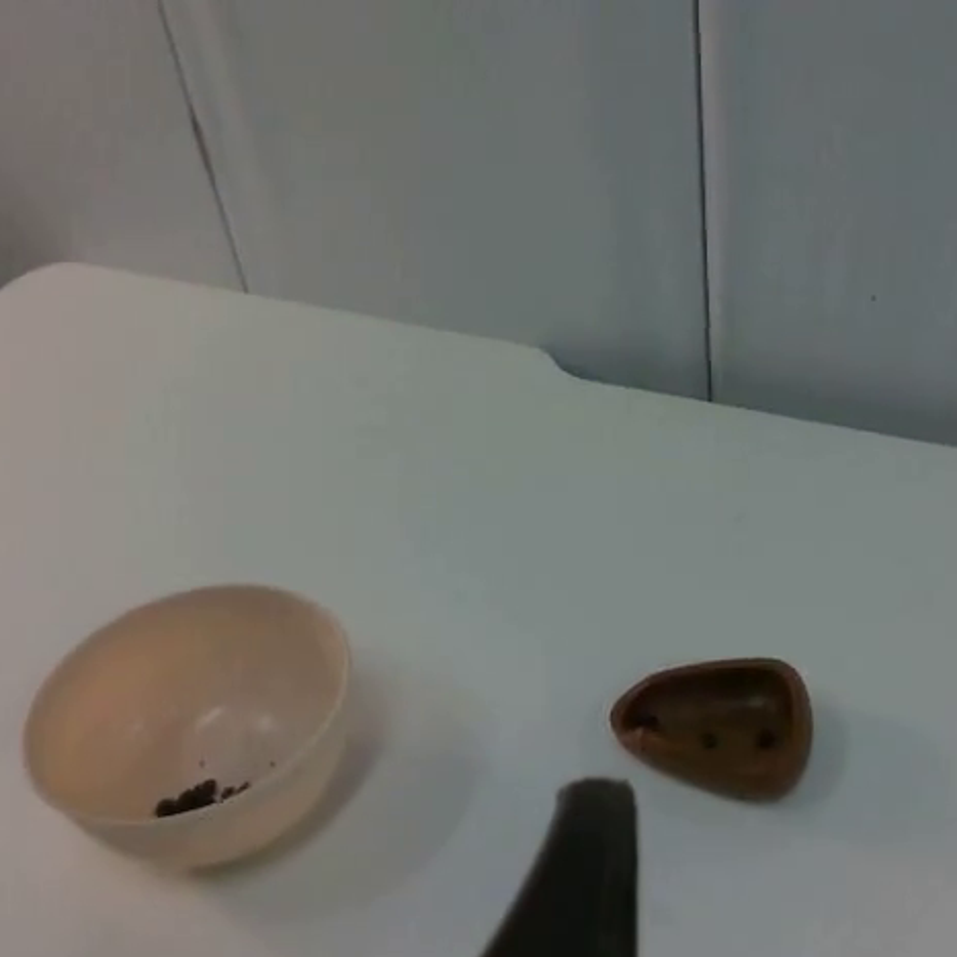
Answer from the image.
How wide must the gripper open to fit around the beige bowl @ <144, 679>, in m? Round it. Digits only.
0.14

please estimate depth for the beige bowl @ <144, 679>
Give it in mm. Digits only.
620

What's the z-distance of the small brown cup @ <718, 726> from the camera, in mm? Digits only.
592

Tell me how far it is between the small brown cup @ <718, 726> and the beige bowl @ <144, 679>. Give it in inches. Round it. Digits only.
11

